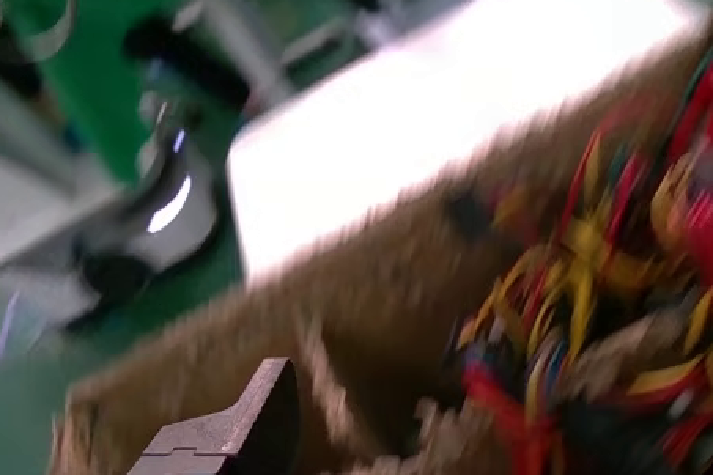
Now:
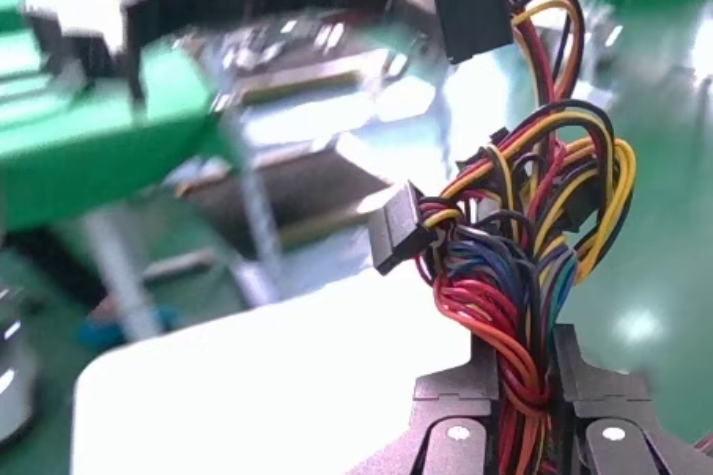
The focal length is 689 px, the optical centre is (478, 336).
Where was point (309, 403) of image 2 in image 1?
[452, 135]
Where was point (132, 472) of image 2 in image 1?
[290, 236]
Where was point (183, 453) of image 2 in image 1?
[334, 209]
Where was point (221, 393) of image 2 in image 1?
[360, 143]
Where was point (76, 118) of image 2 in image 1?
out of view
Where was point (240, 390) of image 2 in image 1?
[378, 136]
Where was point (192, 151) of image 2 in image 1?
out of view
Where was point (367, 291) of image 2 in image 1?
out of view
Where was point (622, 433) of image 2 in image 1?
on the gripper
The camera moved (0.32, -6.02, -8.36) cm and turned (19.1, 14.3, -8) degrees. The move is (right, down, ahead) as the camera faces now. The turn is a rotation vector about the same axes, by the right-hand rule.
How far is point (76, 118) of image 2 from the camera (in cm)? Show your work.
Match in image 1: out of view, so can't triangulate
Estimated depth ~ 112.6 cm
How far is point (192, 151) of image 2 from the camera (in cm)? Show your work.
Match in image 1: out of view, so can't triangulate
Estimated depth ~ 116.8 cm
